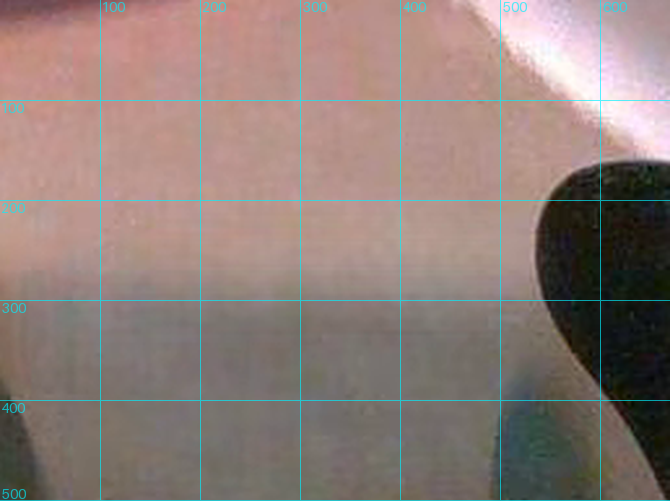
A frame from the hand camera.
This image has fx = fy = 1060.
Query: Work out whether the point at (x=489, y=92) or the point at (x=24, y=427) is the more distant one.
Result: point at (x=489, y=92)
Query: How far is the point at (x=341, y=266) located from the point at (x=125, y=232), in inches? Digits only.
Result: 1.1
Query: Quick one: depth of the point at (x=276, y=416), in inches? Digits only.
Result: 5.4
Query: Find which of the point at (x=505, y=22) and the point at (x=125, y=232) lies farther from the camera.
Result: point at (x=505, y=22)
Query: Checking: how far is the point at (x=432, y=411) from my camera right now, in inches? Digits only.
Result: 5.4
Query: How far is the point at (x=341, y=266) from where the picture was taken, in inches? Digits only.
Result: 5.2
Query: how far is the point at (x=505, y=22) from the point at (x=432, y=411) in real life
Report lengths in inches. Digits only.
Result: 4.4
